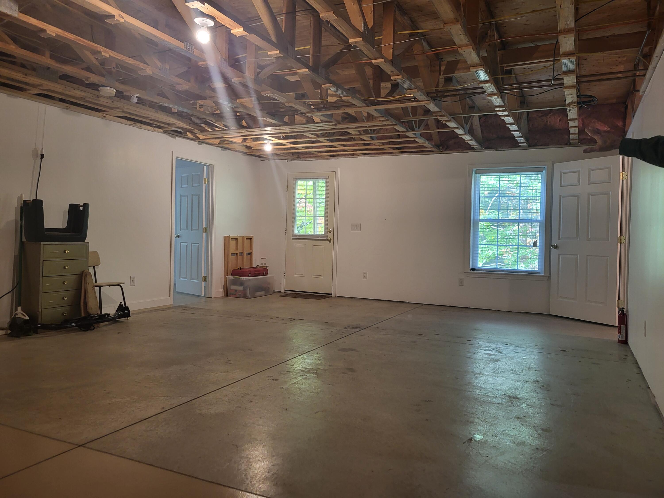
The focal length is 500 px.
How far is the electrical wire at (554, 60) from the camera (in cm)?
365.9
